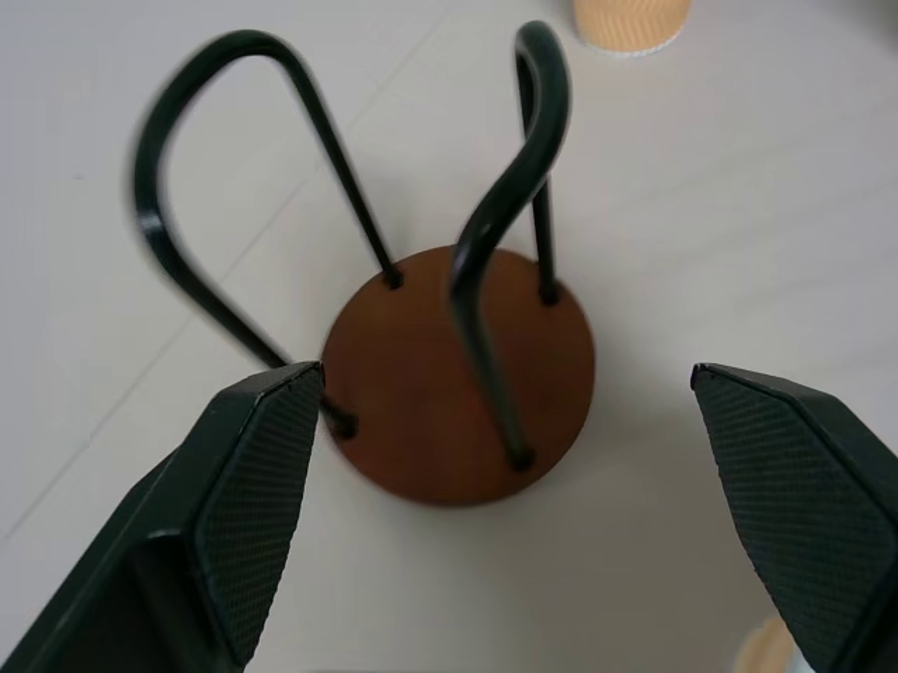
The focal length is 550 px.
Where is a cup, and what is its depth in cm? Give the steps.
Location: (632, 21)
Opposite edges: (577, 27), (682, 27)
Size in pixels = 682 - 577 = 105 px
Actual size ≈ 5.4 cm
Distance = focal length × actual size / size in pixels = 550 × 5.4 / 105 = 28.3 cm
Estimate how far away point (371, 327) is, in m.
0.232
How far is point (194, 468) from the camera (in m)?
0.064
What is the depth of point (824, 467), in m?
0.068
